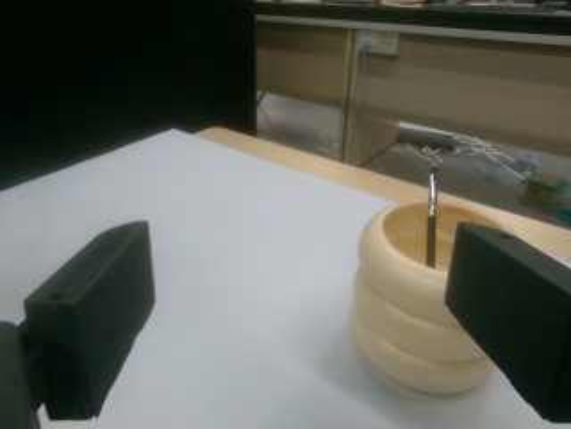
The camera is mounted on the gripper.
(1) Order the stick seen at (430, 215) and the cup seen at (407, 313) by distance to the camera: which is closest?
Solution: cup
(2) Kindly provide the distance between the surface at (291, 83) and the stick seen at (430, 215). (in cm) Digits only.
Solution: 168.6
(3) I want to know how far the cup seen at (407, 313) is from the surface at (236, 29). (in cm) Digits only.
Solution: 132.1
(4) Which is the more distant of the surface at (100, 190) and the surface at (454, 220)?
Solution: surface at (100, 190)
